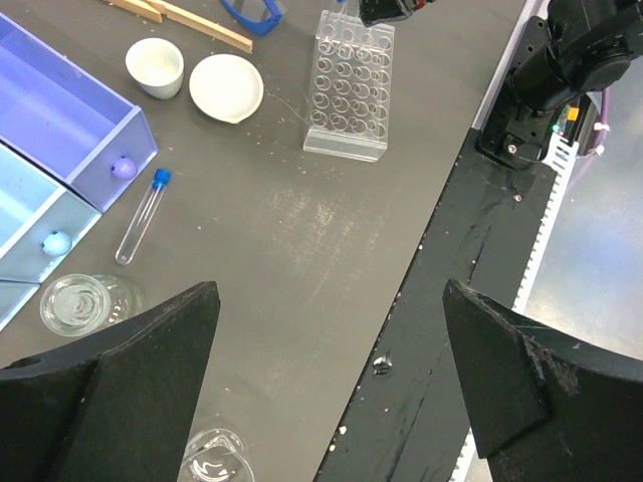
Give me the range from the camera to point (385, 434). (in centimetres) 35.1 cm
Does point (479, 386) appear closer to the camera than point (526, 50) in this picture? Yep
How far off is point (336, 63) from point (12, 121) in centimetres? 29.4 cm
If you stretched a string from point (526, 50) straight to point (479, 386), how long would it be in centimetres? 47.4 cm
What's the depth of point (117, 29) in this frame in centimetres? 36.8 cm
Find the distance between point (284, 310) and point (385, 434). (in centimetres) 14.3 cm
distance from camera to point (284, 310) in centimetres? 35.5 cm
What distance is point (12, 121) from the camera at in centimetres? 33.4 cm
